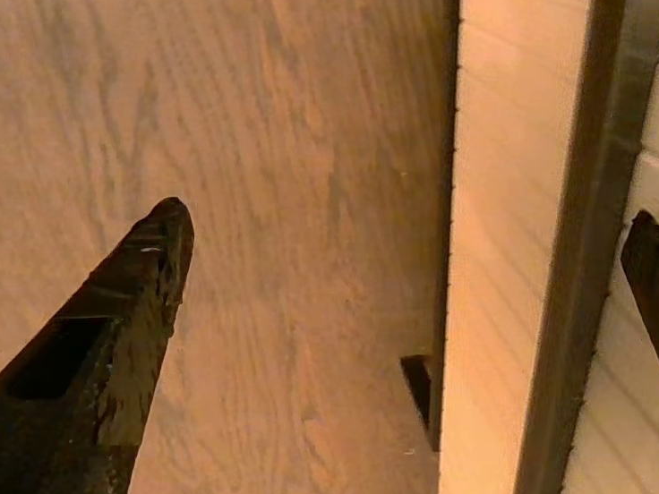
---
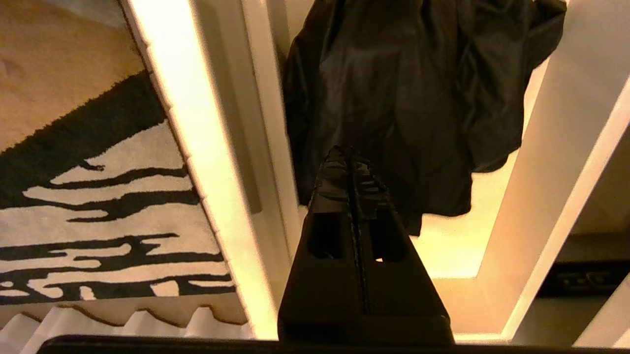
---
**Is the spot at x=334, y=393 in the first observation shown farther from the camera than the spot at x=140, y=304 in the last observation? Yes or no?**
no

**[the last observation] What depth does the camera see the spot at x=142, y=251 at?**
717mm

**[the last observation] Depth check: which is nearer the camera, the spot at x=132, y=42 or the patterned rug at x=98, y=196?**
the spot at x=132, y=42

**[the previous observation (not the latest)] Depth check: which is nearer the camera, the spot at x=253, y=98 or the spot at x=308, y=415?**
the spot at x=253, y=98

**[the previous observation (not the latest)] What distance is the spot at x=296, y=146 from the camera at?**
388mm

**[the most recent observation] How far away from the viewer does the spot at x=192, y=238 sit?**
705mm

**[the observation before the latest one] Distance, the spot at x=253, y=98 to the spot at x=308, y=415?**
284mm

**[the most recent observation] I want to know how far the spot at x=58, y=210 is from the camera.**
634mm

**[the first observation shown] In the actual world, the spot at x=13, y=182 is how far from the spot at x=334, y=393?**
295mm

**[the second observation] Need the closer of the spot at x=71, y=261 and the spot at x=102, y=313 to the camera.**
the spot at x=71, y=261

